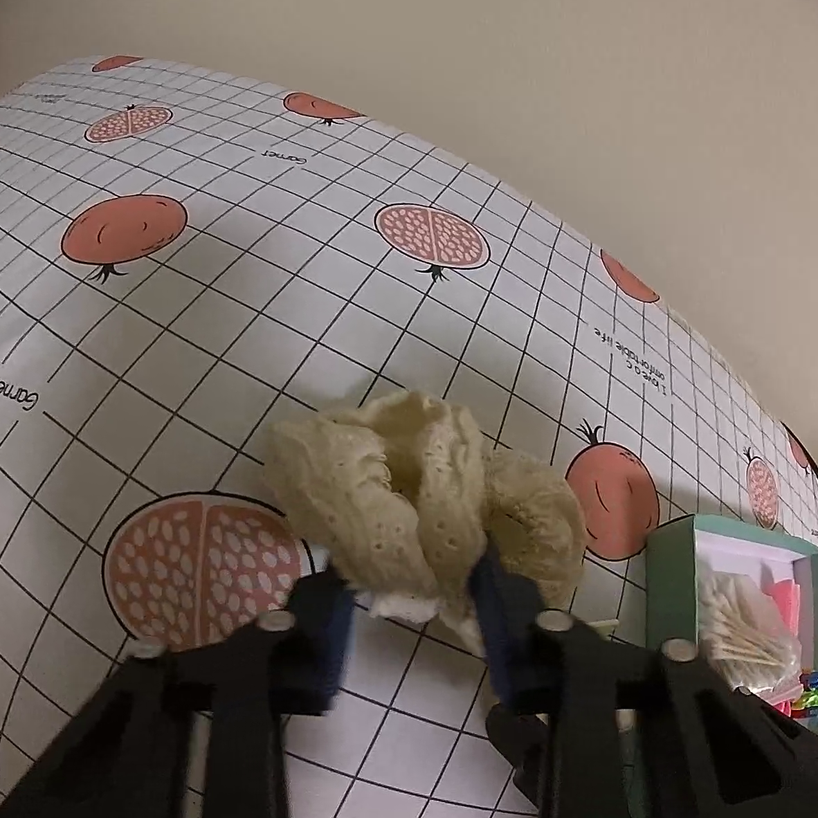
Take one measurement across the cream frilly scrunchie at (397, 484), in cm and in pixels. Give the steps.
Physical size ≈ 5.8 cm
Edge pixels: (367, 591), (480, 431)
Apparent size = √((480 - 367)² + (591 - 431)²) = 196 px
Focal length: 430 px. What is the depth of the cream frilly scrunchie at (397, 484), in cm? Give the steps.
Distance from the camera = focal length × physical size / apparent size = 430 × 5.8 / 196 = 12.7 cm
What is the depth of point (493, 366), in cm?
20.1
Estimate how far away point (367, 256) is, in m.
0.20
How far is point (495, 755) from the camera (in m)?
0.12
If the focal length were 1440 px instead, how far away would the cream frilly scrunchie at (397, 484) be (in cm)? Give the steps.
Distance from the camera = focal length × physical size / apparent size = 1440 × 5.8 / 196 = 42.6 cm
